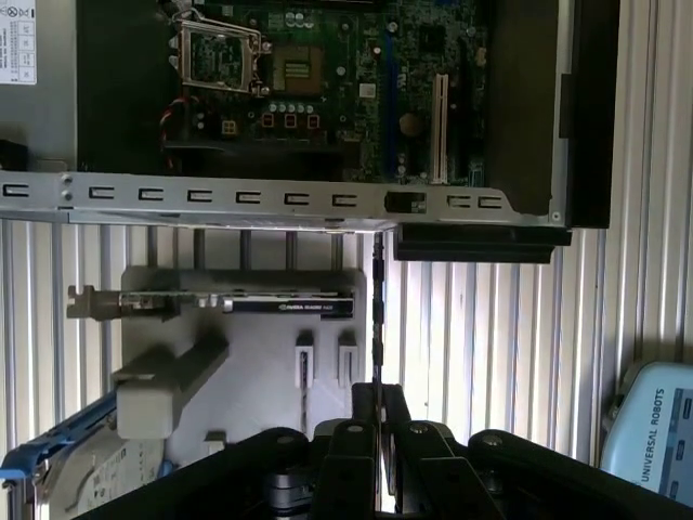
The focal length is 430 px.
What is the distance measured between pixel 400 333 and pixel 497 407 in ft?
0.376

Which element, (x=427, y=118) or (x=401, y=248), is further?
(x=427, y=118)

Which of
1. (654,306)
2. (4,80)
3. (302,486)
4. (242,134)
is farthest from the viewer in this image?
(654,306)

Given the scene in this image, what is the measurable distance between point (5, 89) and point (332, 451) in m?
0.228

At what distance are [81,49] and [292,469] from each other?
0.221 m

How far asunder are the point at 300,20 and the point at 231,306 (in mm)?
237

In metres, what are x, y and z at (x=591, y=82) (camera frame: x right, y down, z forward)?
(0.118, -0.088, 0.204)

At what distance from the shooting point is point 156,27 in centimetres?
29.5

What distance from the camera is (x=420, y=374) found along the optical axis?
0.379m

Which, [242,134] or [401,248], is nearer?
[401,248]

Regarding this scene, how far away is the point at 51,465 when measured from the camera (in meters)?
0.225

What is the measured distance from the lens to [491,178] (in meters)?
0.345

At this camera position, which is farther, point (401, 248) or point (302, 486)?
point (401, 248)

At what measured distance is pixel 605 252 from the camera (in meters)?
0.384

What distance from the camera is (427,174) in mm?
350

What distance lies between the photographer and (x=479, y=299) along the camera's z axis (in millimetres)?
378

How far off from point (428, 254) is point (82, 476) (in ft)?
0.783

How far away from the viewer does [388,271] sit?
37.0cm

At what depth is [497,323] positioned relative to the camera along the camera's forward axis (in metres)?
0.381

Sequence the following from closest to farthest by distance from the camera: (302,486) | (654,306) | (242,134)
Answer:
(302,486) < (242,134) < (654,306)

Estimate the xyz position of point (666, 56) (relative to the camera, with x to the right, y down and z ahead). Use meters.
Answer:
(0.282, -0.183, 0.374)

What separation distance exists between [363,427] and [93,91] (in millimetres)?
215

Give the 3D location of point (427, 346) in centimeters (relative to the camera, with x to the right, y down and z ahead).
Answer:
(7.1, 7.2, 37.8)
